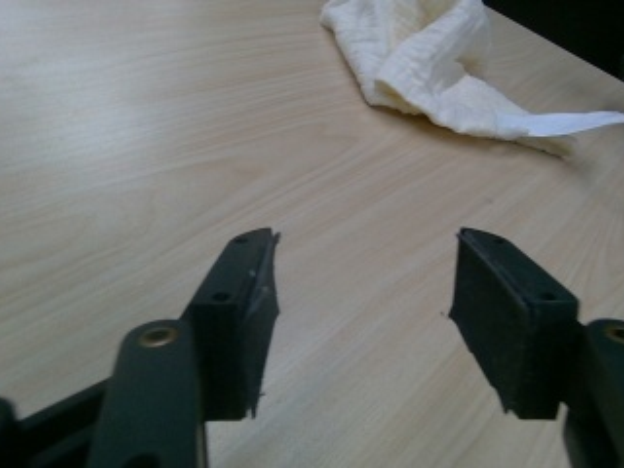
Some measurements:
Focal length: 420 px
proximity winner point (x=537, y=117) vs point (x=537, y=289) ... Point (x=537, y=289)
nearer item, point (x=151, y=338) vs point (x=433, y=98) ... Point (x=151, y=338)
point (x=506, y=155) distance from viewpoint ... 31 cm
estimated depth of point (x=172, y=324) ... 7 cm
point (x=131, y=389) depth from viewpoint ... 6 cm
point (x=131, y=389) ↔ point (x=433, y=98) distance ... 29 cm
